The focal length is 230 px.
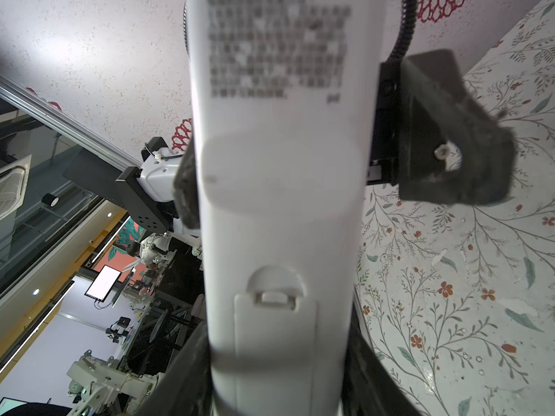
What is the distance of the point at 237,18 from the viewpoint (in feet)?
0.159

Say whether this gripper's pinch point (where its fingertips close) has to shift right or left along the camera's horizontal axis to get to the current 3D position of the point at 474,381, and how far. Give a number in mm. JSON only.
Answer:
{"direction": "right", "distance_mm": 214}

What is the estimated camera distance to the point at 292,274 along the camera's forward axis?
0.208 ft

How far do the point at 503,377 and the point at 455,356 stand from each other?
0.043 meters

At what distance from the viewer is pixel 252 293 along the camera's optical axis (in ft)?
0.215

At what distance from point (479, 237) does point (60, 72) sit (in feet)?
2.987

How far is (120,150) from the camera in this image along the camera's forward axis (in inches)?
26.47

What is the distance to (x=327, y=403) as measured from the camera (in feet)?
0.253

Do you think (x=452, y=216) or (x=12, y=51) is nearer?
(x=452, y=216)

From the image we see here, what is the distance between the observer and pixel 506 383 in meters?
0.238

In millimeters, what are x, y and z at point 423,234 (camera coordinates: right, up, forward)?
(243, -40, 389)

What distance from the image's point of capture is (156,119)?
2.047 ft

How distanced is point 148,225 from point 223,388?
406 mm

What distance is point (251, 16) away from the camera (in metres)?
0.048

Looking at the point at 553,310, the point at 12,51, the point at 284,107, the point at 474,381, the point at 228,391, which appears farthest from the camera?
the point at 12,51

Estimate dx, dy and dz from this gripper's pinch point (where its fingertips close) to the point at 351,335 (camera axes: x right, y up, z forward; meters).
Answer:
(0.027, 0.006, -0.012)

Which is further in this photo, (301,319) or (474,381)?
(474,381)

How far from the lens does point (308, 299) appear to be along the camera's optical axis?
65mm

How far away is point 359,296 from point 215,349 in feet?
1.357

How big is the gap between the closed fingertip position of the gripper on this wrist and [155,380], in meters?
1.111

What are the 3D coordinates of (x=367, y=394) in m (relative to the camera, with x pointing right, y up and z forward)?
(0.026, -0.050, 0.068)

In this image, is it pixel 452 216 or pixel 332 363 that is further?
pixel 452 216

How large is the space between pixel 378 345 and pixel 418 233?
0.593 feet

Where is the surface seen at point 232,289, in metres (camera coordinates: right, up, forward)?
(-0.012, -0.021, 0.065)

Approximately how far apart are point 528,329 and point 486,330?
3.5 cm

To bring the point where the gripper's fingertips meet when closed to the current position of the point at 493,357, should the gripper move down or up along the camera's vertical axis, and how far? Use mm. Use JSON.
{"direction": "down", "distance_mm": 102}

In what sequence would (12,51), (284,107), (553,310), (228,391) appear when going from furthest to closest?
(12,51) > (553,310) > (228,391) > (284,107)
